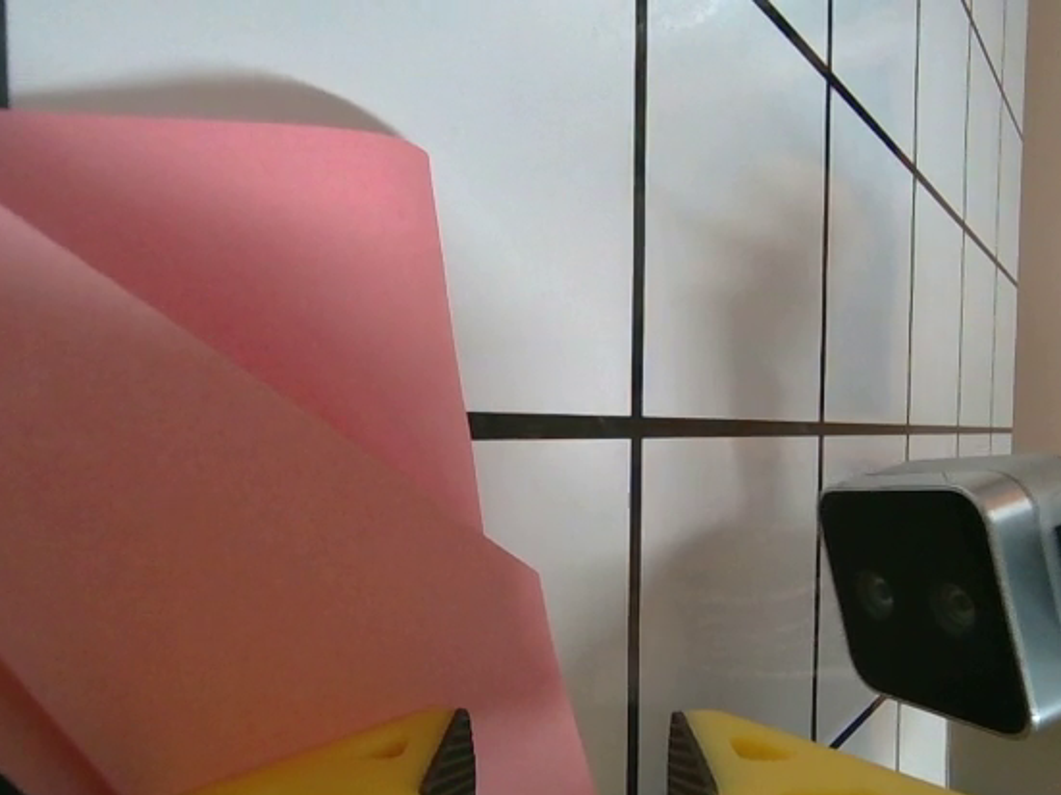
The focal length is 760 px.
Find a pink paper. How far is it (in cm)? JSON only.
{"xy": [218, 591], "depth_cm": 7.8}
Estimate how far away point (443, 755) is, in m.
0.080
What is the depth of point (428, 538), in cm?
9.9
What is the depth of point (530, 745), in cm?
11.9
